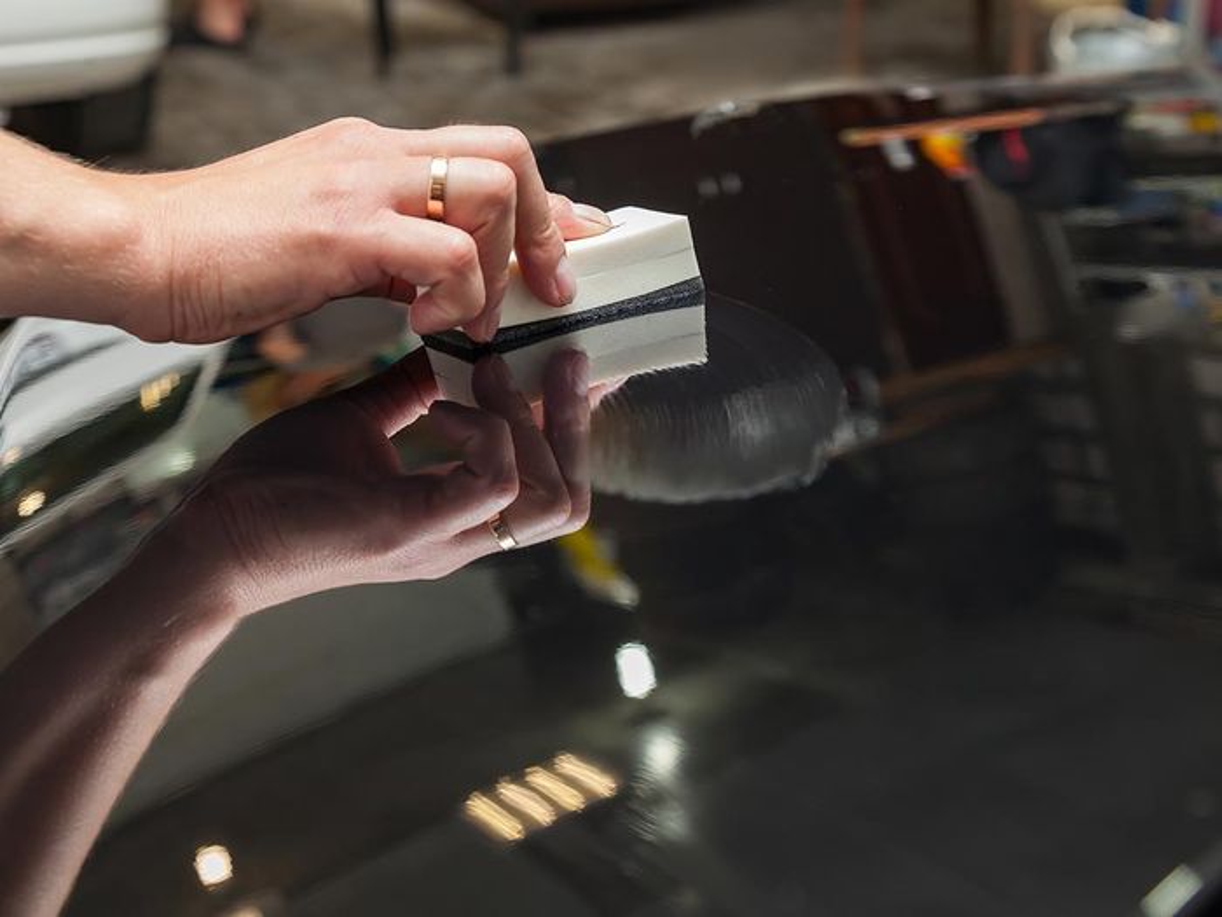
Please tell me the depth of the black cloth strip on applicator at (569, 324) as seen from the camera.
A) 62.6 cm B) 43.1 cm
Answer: A)
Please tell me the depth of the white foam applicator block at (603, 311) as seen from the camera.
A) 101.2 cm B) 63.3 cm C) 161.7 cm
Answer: B)
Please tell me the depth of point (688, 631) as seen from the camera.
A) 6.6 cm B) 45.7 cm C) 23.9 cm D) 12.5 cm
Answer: B)
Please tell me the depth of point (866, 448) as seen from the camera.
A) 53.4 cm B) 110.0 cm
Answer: A)
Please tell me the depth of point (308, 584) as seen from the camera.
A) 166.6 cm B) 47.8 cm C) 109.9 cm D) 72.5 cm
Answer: B)
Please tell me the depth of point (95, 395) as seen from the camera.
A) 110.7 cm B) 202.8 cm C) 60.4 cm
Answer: C)
